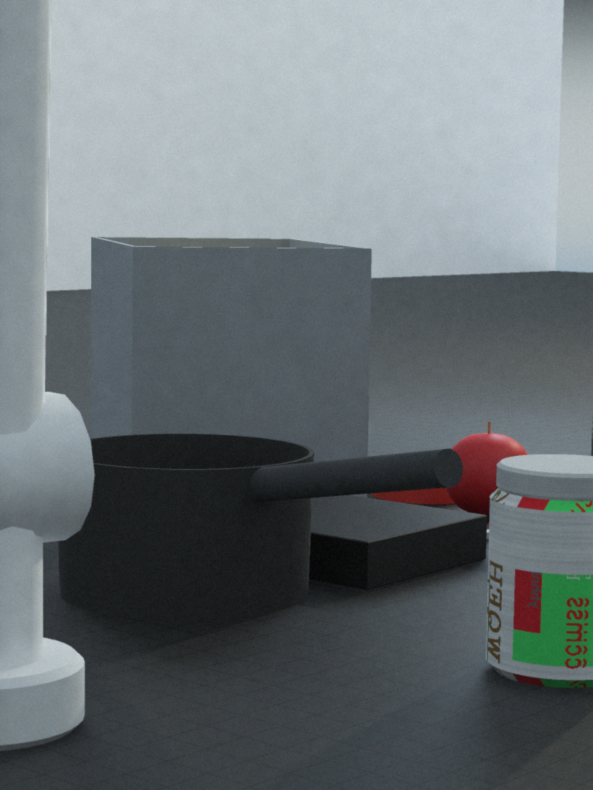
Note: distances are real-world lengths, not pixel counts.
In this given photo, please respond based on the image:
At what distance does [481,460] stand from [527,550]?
50.4 cm

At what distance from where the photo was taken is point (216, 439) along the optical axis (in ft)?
4.217

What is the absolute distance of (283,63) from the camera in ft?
17.745

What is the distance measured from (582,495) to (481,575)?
1.033ft

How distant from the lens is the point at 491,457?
148.7 cm

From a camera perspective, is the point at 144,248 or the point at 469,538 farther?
the point at 144,248

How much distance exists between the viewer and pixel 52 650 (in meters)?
0.915

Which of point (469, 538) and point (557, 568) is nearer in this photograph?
point (557, 568)

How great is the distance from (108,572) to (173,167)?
4037 millimetres

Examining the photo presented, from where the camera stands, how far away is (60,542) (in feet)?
3.886

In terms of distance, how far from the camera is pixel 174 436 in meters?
1.286

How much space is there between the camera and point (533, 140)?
6.417 metres

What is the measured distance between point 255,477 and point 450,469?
0.164m

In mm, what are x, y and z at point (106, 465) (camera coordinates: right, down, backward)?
(-118, 44, -1134)

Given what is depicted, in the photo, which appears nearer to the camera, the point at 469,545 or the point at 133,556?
the point at 133,556

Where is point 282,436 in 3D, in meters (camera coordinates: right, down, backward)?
(-0.012, 0.034, -1.520)

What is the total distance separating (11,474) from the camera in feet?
2.827
